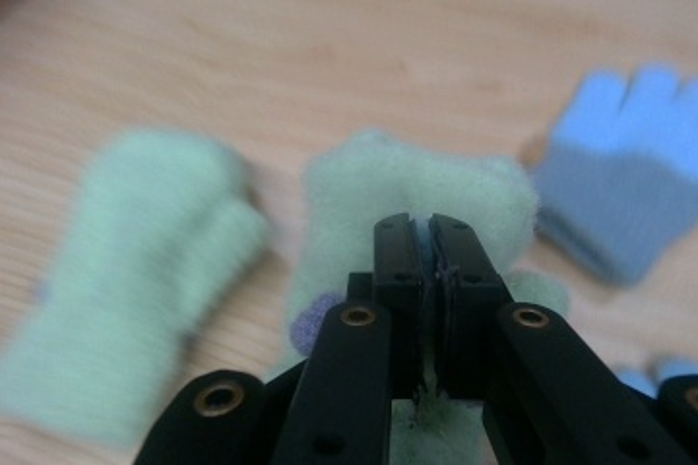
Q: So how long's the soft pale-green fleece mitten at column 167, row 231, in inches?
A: 4.3
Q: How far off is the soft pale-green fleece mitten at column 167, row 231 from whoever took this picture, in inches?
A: 5.8
